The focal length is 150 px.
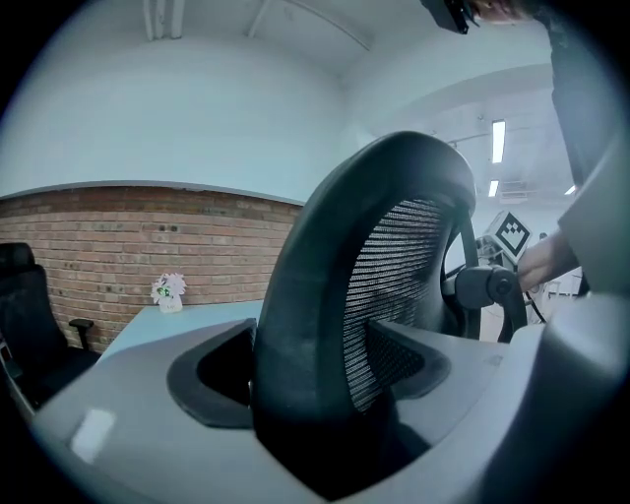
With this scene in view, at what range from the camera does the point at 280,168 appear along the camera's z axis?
90.7 cm

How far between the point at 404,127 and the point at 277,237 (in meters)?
1.422

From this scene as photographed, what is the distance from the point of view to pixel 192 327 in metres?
0.526

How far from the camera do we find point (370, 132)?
1.093 meters

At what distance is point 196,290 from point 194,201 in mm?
552

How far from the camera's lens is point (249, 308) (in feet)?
2.749

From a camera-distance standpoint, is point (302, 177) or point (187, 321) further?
point (302, 177)

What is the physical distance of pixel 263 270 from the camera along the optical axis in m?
1.013

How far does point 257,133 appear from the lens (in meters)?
0.797

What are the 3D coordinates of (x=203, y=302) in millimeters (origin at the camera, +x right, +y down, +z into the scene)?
(-705, 344, 782)

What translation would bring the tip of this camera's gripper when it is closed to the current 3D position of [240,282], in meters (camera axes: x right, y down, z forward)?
(-0.505, 0.172, 0.817)

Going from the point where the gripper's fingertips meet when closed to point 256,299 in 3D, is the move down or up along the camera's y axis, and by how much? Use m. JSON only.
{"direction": "down", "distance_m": 0.312}

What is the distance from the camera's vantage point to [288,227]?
3.634 ft

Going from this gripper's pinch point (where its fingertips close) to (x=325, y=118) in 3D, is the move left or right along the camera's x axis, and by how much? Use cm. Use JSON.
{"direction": "right", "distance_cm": 8.9}

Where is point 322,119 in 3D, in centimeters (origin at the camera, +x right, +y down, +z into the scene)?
(6.9, -114.3, 106.7)

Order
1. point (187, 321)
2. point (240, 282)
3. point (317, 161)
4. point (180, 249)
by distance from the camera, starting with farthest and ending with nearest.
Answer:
point (317, 161) > point (240, 282) > point (180, 249) > point (187, 321)

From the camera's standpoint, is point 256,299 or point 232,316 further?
point 256,299

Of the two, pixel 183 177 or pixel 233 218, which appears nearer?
pixel 183 177

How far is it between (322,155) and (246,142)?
1.936ft

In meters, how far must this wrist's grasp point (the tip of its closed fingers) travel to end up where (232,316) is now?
0.819

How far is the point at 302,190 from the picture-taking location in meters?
1.011

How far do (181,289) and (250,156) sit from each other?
35.41 inches

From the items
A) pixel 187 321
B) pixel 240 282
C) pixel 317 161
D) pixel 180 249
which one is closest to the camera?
pixel 187 321

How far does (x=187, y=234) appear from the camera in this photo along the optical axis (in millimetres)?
728

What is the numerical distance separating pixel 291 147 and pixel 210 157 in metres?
0.554

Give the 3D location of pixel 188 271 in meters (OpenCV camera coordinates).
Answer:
(-0.765, 0.137, 0.738)

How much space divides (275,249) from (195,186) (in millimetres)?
649
